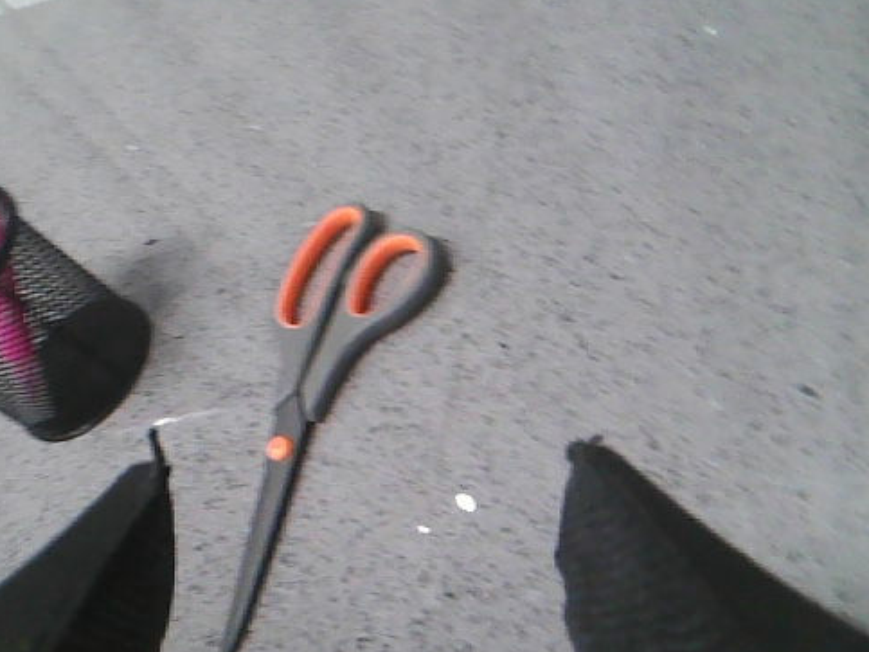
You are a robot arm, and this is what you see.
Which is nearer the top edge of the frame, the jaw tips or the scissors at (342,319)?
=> the scissors at (342,319)
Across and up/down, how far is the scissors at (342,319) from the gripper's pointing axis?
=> 0.4 in to the left, 2.9 in down
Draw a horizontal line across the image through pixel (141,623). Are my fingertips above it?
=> yes
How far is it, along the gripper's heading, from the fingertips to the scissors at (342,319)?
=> 9.4 in
